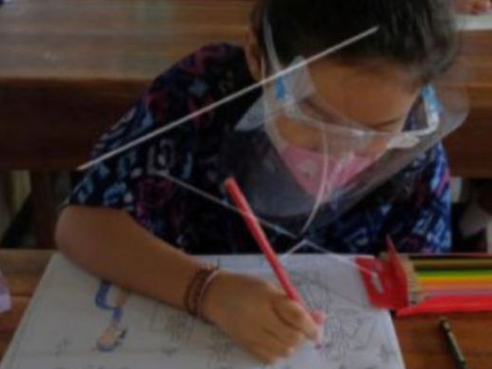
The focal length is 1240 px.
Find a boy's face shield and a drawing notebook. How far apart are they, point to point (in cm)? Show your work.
Boy's face shield: at (324, 148), depth: about 98.9 cm
Drawing notebook: at (197, 351), depth: about 95.8 cm
Offset in the image plane: about 18.7 cm
Depth offset = 98.9 - 95.8 = 3.1 cm
Total distance = sqrt(offset in the image plane^2 + depth offset^2) = sqrt(18.7^2 + 3.1^2) = 19.0 cm
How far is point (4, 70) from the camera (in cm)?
161.2
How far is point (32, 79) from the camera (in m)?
1.586
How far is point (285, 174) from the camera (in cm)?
102.1
